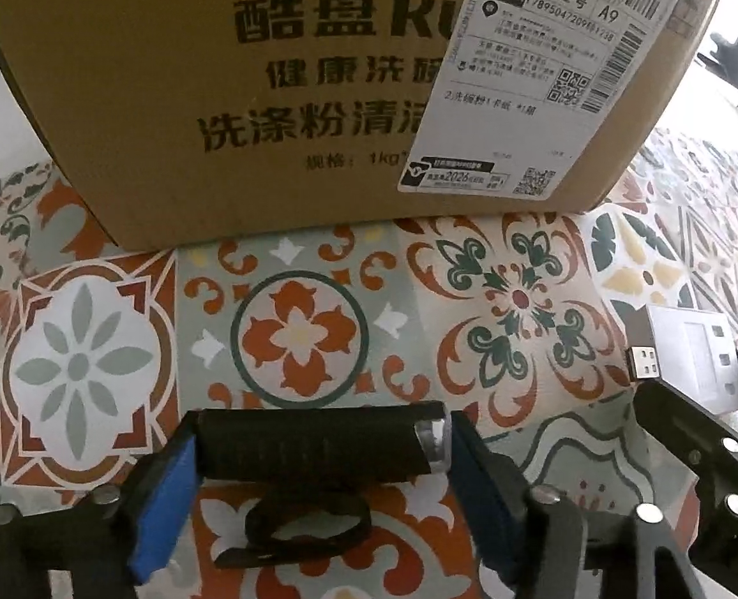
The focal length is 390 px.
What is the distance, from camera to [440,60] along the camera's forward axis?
0.313 ft

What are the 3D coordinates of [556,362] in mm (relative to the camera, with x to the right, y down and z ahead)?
(78, 25, 148)

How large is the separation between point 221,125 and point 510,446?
14.4cm

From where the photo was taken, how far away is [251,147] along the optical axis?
0.368ft

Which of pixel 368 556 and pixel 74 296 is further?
pixel 74 296

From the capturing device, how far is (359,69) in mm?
95

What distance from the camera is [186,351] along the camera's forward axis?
13.4 cm

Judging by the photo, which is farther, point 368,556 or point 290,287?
point 290,287

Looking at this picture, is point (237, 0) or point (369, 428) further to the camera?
point (369, 428)

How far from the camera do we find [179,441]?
0.300ft

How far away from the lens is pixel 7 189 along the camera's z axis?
16.3 centimetres

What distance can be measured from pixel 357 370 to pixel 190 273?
78 millimetres

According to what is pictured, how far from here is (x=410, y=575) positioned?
4.23 inches

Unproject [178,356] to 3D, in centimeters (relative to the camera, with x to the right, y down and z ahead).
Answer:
(-7.0, 2.1, 13.2)

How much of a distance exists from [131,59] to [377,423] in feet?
0.39

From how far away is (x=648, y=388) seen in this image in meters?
0.11

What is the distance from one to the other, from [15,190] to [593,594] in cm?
36.8

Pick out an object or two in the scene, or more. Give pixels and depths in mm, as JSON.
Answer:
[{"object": "cardboard box", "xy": [304, 49], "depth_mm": 85}, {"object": "black cylindrical flashlight", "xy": [317, 444], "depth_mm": 100}]
